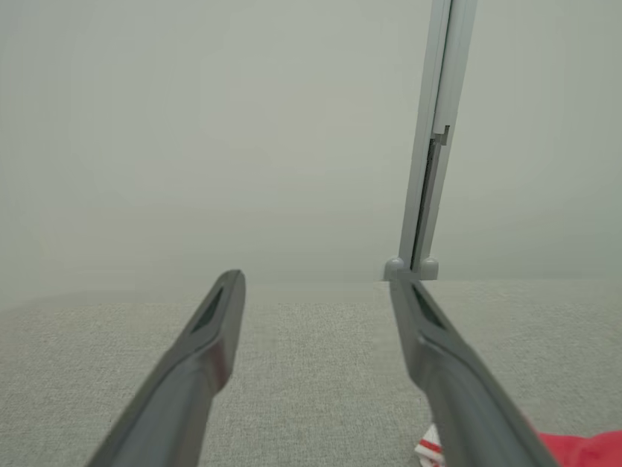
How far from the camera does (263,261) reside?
0.760m

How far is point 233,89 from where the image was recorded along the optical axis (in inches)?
24.85

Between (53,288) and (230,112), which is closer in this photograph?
(230,112)

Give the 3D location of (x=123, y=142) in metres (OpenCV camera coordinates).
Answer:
(-0.329, -0.158, 0.658)

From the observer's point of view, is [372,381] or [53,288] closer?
[372,381]

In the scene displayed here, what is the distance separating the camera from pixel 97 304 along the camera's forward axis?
0.392m

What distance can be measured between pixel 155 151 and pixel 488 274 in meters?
0.721

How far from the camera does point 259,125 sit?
0.656 m

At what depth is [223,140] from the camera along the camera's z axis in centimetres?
66.3

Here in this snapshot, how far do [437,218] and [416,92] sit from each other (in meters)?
0.248

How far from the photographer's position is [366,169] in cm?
69.3

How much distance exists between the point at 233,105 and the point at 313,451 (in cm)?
56.9

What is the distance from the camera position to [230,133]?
2.163 feet

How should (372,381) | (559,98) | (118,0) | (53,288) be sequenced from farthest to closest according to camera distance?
1. (53,288)
2. (559,98)
3. (118,0)
4. (372,381)

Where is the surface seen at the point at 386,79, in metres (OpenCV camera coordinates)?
(0.131, -0.263, 0.633)

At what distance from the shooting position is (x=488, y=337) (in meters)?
0.313

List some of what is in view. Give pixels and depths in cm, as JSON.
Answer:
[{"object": "grey post", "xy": [437, 118], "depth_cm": 66.5}]
